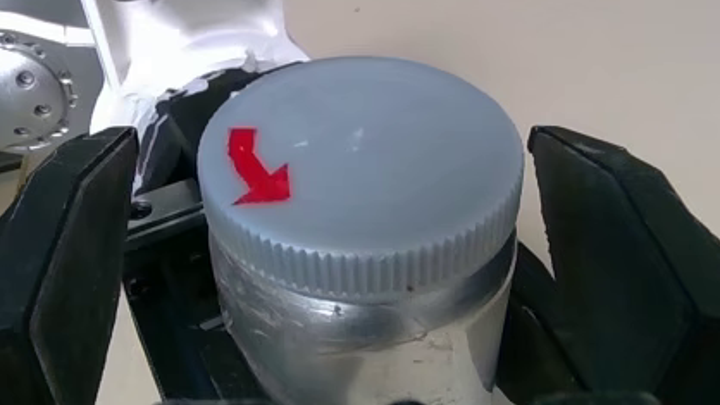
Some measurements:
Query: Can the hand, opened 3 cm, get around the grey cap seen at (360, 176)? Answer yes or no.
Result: No
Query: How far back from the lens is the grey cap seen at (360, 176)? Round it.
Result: 10 cm
